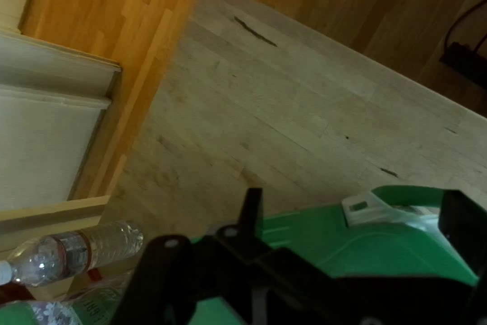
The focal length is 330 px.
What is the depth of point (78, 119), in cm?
175.1
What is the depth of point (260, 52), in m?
0.457
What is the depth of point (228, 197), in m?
0.488
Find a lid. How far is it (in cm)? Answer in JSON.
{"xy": [3, 266], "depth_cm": 39.1}
